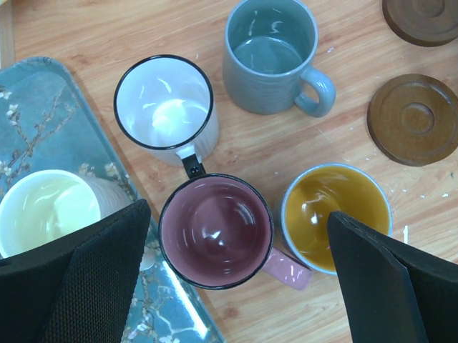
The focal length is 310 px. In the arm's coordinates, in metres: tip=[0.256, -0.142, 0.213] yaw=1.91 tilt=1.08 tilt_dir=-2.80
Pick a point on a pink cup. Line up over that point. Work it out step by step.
Pink cup: at (216, 230)
Going straight down, the gripper lands at: (242, 227)
Gap right in the picture: about -0.028 m
Gap up in the picture: about -0.003 m
Picture right, in the arm's axes = (cos(yaw), sin(yaw)) = (cos(1.91), sin(1.91)) = (-0.333, 0.943)
Picture up, in the arm's axes = (-sin(yaw), cos(yaw)) = (-0.943, -0.333)
Move = gap right * picture right + gap up * picture up = -0.028 * (-0.333, 0.943) + (-0.003) * (-0.943, -0.333) = (0.012, -0.025) m
New position = tip + move = (0.256, -0.142) + (0.012, -0.025) = (0.268, -0.167) m
Length of the move = sqrt(0.012^2 + (-0.025)^2) = 0.028 m
Lined up to begin with (within 0.02 m)? 0.028 >= 0.02, so no
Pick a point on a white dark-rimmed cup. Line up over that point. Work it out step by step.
White dark-rimmed cup: at (163, 110)
Going straight down, the gripper lands at: (242, 227)
Gap right in the picture: about -0.087 m
Gap up in the picture: about 0.124 m
Picture right, in the arm's axes = (cos(yaw), sin(yaw)) = (cos(1.91), sin(1.91)) = (-0.333, 0.943)
Picture up, in the arm's axes = (-sin(yaw), cos(yaw)) = (-0.943, -0.333)
Move = gap right * picture right + gap up * picture up = -0.087 * (-0.333, 0.943) + 0.124 * (-0.943, -0.333) = (-0.088, -0.123) m
New position = tip + move = (0.256, -0.142) + (-0.088, -0.123) = (0.168, -0.265) m
Length of the move = sqrt((-0.088)^2 + (-0.123)^2) = 0.151 m
Lined up to begin with (within 0.02 m)? 0.151 >= 0.02, so no
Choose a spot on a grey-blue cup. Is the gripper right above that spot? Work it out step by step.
Grey-blue cup: at (269, 53)
Going straight down, the gripper lands at: (242, 227)
Gap right in the picture: about 0.031 m
Gap up in the picture: about 0.208 m
Picture right, in the arm's axes = (cos(yaw), sin(yaw)) = (cos(1.91), sin(1.91)) = (-0.333, 0.943)
Picture up, in the arm's axes = (-sin(yaw), cos(yaw)) = (-0.943, -0.333)
Move = gap right * picture right + gap up * picture up = 0.031 * (-0.333, 0.943) + 0.208 * (-0.943, -0.333) = (-0.206, -0.040) m
New position = tip + move = (0.256, -0.142) + (-0.206, -0.040) = (0.050, -0.182) m
Length of the move = sqrt((-0.206)^2 + (-0.040)^2) = 0.210 m
Lined up (within 0.02 m)? 0.210 >= 0.02, so no
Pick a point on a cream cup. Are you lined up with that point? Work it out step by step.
Cream cup: at (45, 210)
Going straight down, the gripper lands at: (242, 227)
Gap right in the picture: about -0.201 m
Gap up in the picture: about 0.014 m
Picture right, in the arm's axes = (cos(yaw), sin(yaw)) = (cos(1.91), sin(1.91)) = (-0.333, 0.943)
Picture up, in the arm's axes = (-sin(yaw), cos(yaw)) = (-0.943, -0.333)
Move = gap right * picture right + gap up * picture up = -0.201 * (-0.333, 0.943) + 0.014 * (-0.943, -0.333) = (0.054, -0.194) m
New position = tip + move = (0.256, -0.142) + (0.054, -0.194) = (0.310, -0.336) m
Length of the move = sqrt(0.054^2 + (-0.194)^2) = 0.201 m
Lined up (within 0.02 m)? 0.201 >= 0.02, so no
